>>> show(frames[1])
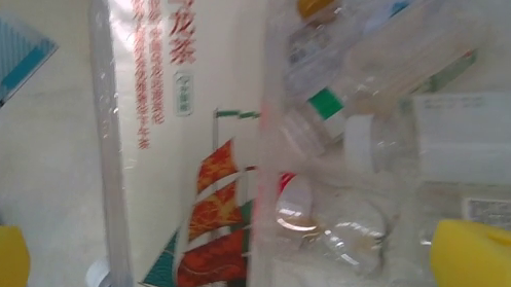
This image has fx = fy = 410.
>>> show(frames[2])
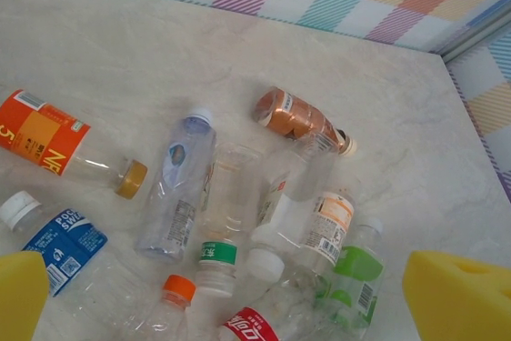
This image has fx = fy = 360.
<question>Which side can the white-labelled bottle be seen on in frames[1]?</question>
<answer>right</answer>
